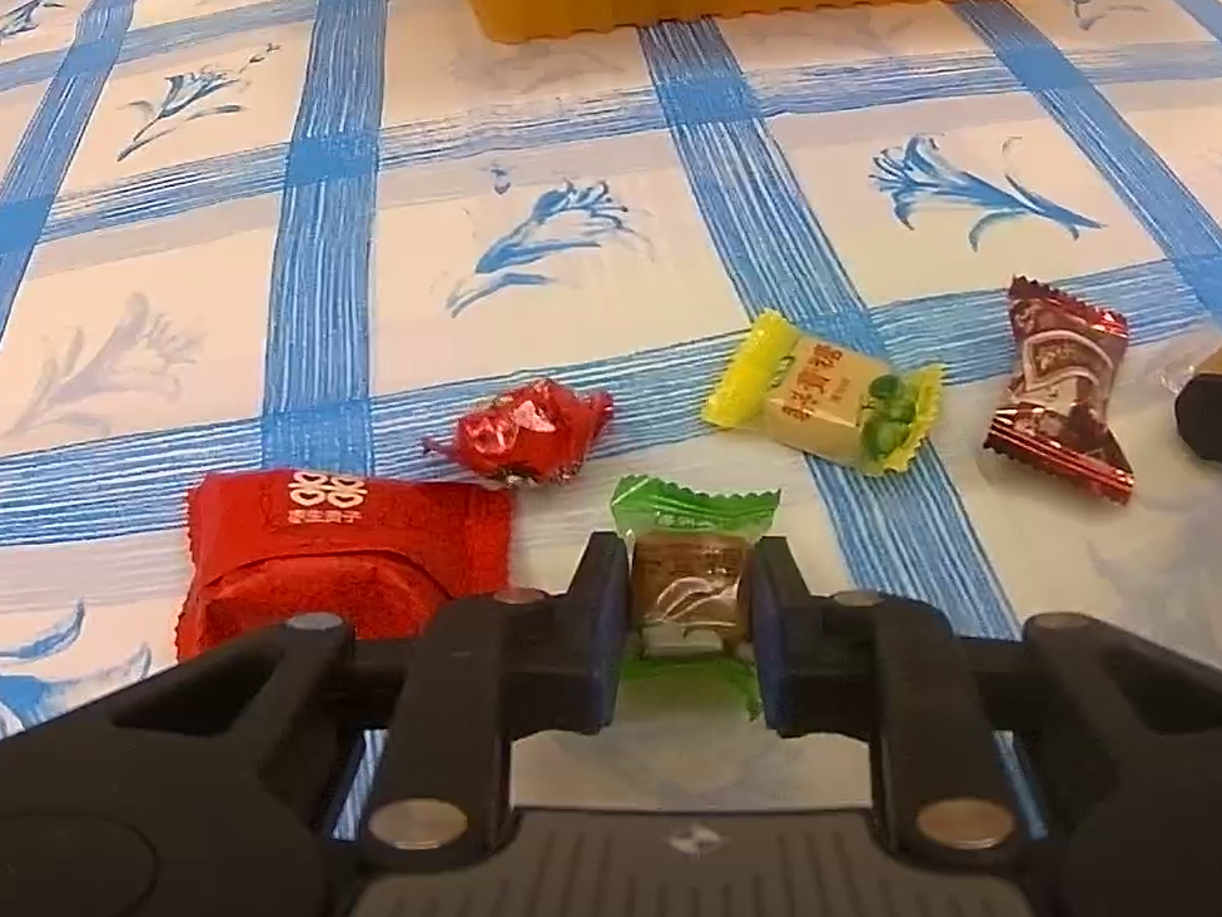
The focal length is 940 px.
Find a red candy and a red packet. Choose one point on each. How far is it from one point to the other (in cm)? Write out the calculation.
Red candy: pixel (540, 426), depth ≈ 17.4 cm
Red packet: pixel (282, 545), depth ≈ 14.5 cm
Gap in the image plane ≈ 4.5 cm
Depth gap = 17.4 − 14.5 = 2.9 cm
Distance = √(gap in the image plane² + depth gap²) = √(4.5² + 2.9²) = 5.4 cm
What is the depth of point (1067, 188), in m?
0.253
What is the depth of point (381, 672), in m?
0.087
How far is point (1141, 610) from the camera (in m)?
0.164
